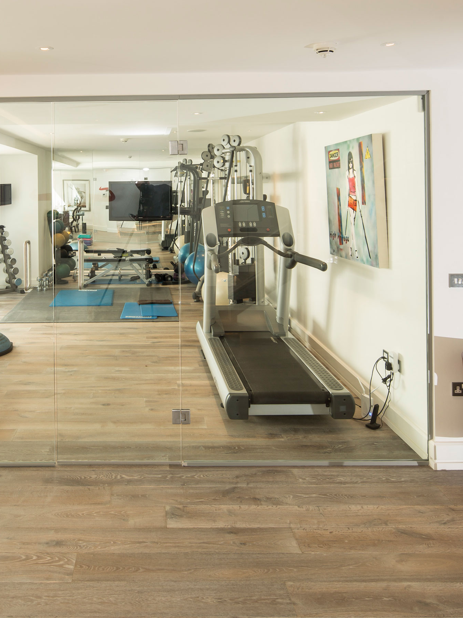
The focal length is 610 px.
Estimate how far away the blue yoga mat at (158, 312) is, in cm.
385.5
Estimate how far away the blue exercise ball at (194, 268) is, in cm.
378.1
